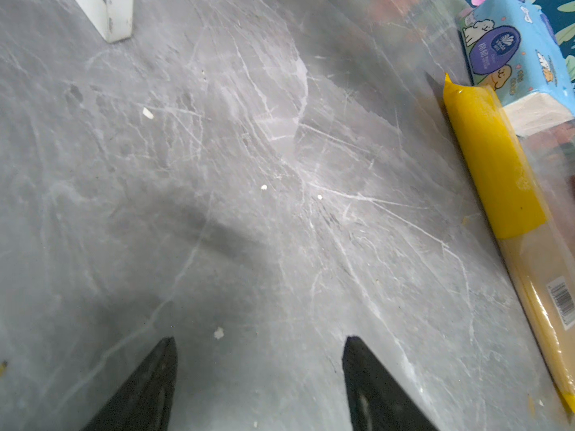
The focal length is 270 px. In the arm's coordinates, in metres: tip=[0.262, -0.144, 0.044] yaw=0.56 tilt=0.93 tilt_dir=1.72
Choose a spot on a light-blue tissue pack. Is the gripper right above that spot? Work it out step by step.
Light-blue tissue pack: pixel (513, 51)
Going straight down, the gripper lands at: (223, 344)
Offset right in the image ≈ 0.298 m
Offset up in the image ≈ 0.256 m
Image right, in the arm's axes = (cos(yaw), sin(yaw)) = (cos(0.56), sin(0.56)) = (0.847, 0.531)
Image up, in the arm's axes = (-sin(yaw), cos(yaw)) = (-0.531, 0.847)
Move = offset right · image right + offset up · image up = 0.298 · (0.847, 0.531) + 0.256 · (-0.531, 0.847) = (0.116, 0.375) m
Goal = tip + move = (0.262, -0.144) + (0.116, 0.375) = (0.378, 0.231) m
Length of the move = √(0.116² + 0.375²) = 0.393 m
Lined up (within 0.02 m)? 0.393 ≥ 0.02, so no
